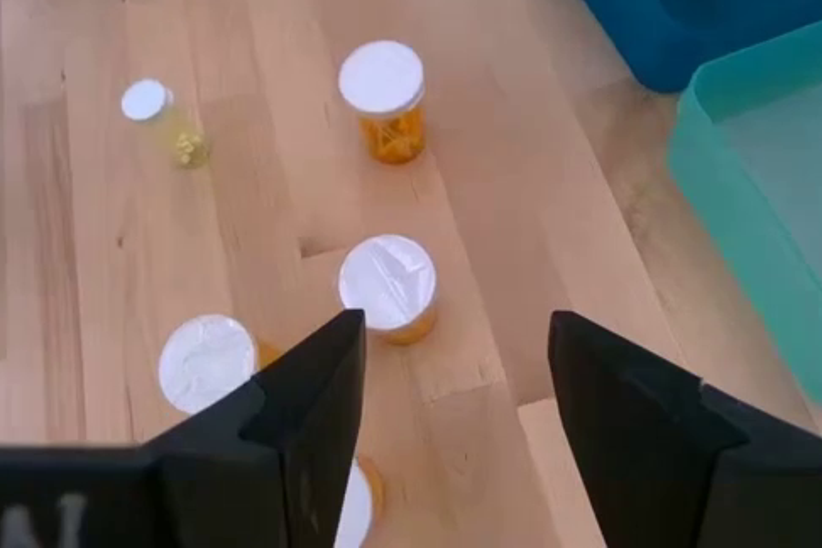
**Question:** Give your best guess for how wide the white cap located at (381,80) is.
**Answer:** 0.045m

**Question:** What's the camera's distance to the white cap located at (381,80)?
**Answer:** Maybe 0.291m.

